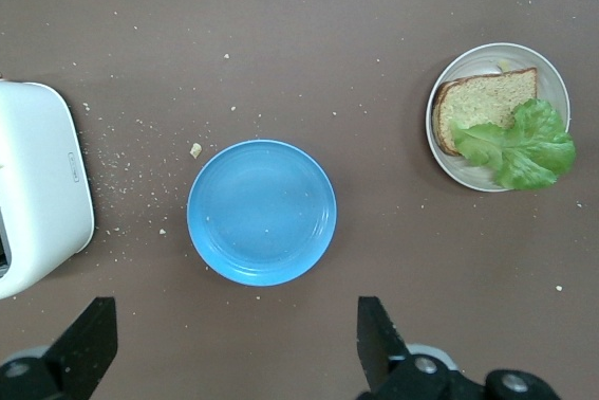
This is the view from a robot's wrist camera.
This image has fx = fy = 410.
(1) Would turning the camera right swing it away from or toward the white toaster?
Solution: away from
(2) If the arm jogs its gripper a bit to the right in the camera image, does that move it away from or toward the white toaster?
Solution: away from
